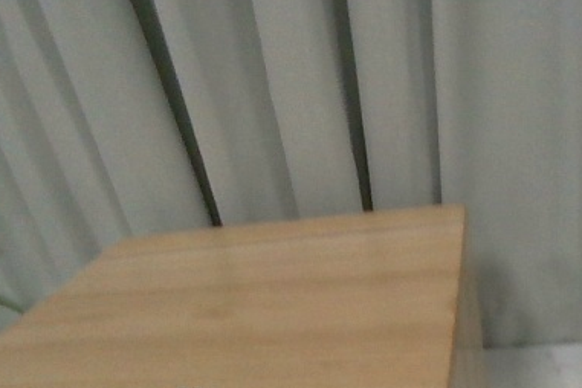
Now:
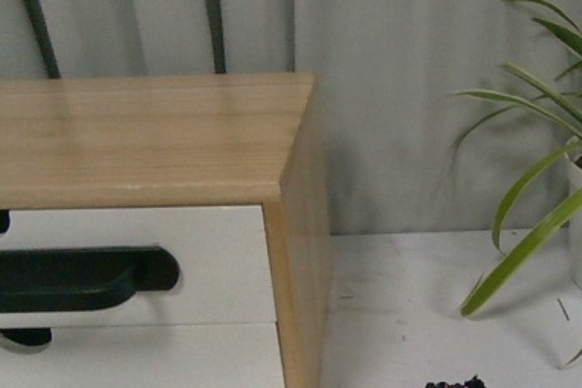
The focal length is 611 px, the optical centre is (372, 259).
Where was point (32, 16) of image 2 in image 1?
[195, 167]
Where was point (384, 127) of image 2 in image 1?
[537, 243]
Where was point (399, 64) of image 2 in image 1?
[551, 181]
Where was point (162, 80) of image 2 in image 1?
[314, 223]
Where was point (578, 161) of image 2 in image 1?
out of view
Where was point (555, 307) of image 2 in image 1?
out of view
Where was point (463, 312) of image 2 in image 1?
out of view
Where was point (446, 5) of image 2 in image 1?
out of view
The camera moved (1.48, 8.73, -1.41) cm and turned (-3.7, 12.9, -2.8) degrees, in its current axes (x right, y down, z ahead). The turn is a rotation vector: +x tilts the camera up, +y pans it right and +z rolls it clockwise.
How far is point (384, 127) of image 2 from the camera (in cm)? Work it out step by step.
Match in image 1: (537, 243)
Lens distortion: small
Corrected for the turn = (537, 243) rotated by (3.7, -12.9, 2.8) degrees = (397, 209)
Disparity in y = 209 - 127 = 82 px
Pixels from centre = 209 - 259 = -50 px
Depth = (focal length * move down - pixels from centre * move ahead) / disparity = (611 * 8.73 - (-50) * (-1.41)) / 82 = (5334.03 - 70.5) / 82 = 5263.53 / 82 = 64.2 cm
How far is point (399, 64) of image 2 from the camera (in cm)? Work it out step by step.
Match in image 1: (551, 181)
Lens distortion: small
Corrected for the turn = (551, 181) rotated by (3.7, -12.9, 2.8) degrees = (414, 150)
Disparity in y = 150 - 64 = 86 px
Pixels from centre = 150 - 259 = -109 px
Depth = (focal length * move down - pixels from centre * move ahead) / disparity = (611 * 8.73 - (-109) * (-1.41)) / 86 = (5334.03 - 153.69) / 86 = 5180.34 / 86 = 60.2 cm
